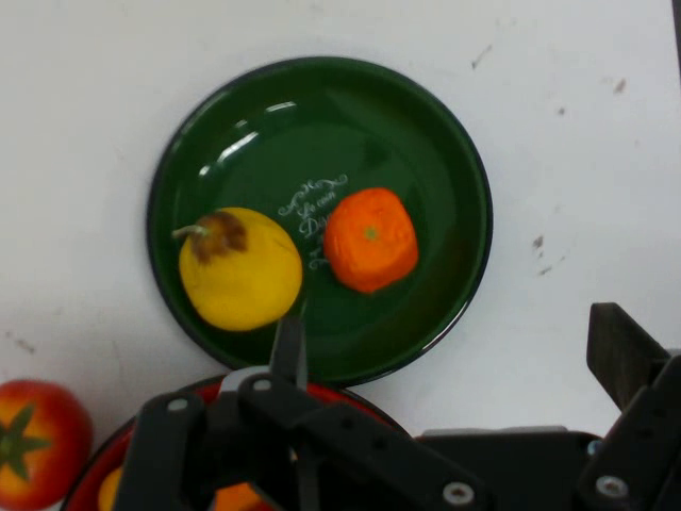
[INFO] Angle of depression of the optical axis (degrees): 76
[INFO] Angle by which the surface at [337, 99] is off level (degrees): 30
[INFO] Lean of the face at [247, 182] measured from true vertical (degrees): 88
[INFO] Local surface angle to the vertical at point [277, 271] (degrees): 34
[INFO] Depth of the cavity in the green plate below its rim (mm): 31
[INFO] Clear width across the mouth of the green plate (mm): 213
